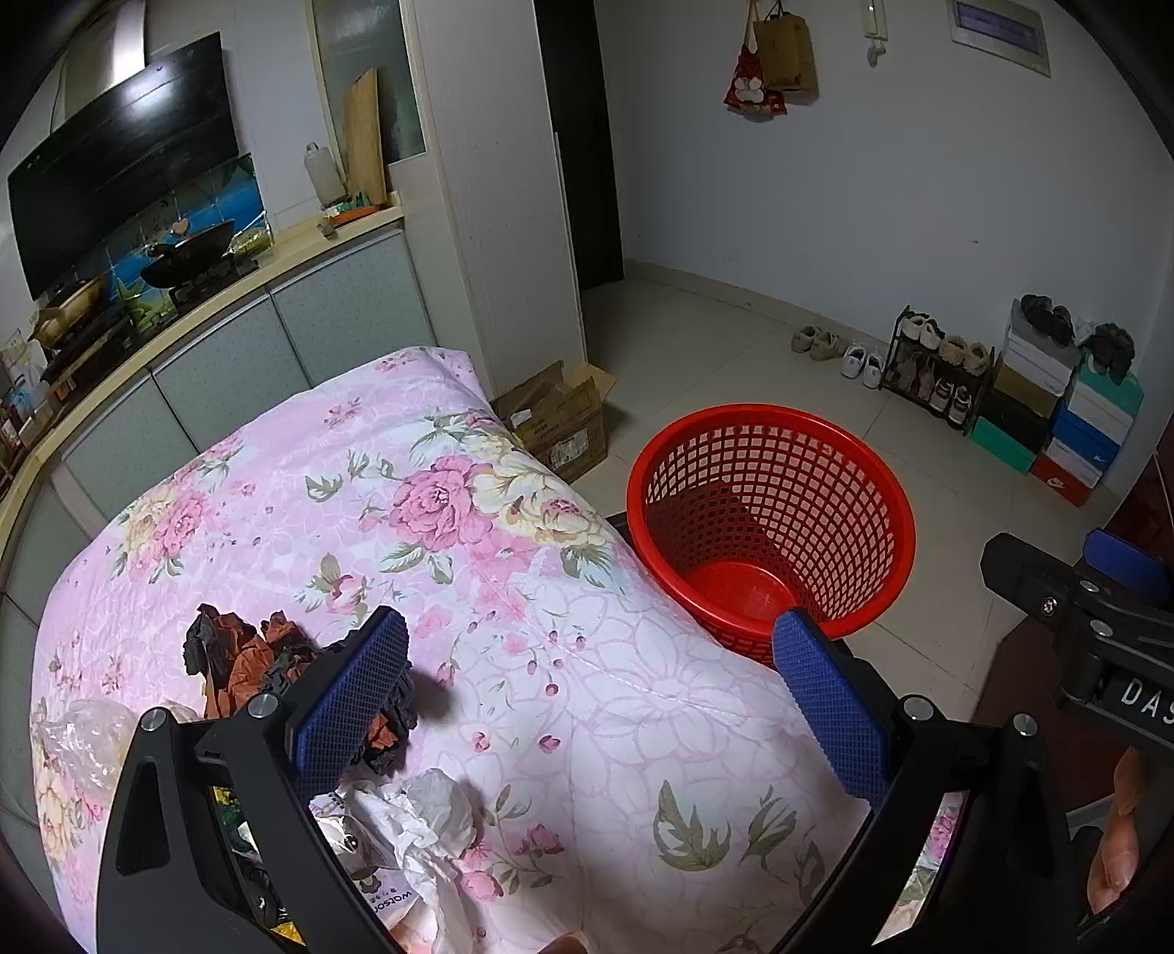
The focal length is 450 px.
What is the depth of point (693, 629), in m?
0.21
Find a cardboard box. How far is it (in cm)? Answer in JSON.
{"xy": [552, 412], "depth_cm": 108.9}
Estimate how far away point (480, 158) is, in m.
0.76
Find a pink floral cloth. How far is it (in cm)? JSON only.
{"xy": [650, 780], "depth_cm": 16.1}
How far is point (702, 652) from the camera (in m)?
0.20
